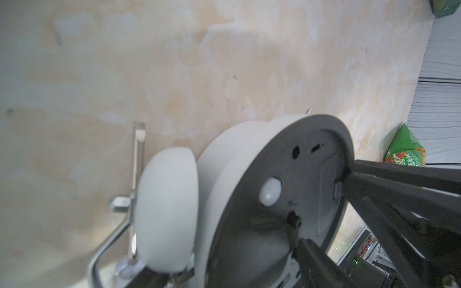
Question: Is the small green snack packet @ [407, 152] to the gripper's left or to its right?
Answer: right

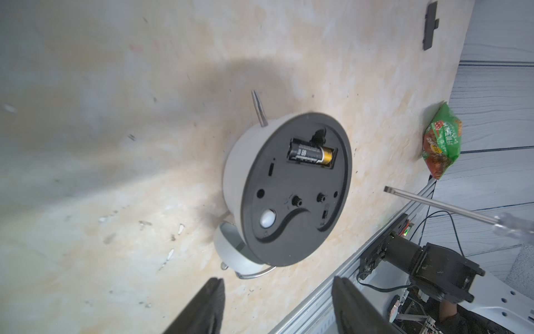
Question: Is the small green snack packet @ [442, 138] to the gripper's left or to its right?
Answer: right

